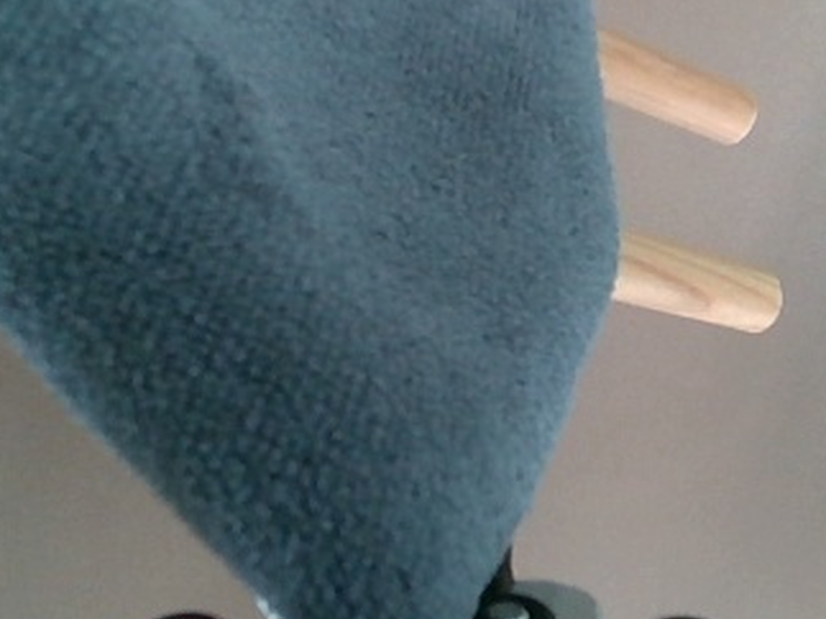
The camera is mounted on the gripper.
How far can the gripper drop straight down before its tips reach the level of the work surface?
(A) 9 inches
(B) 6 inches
B
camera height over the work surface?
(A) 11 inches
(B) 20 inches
A
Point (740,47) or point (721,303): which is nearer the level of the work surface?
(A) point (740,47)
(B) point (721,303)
A
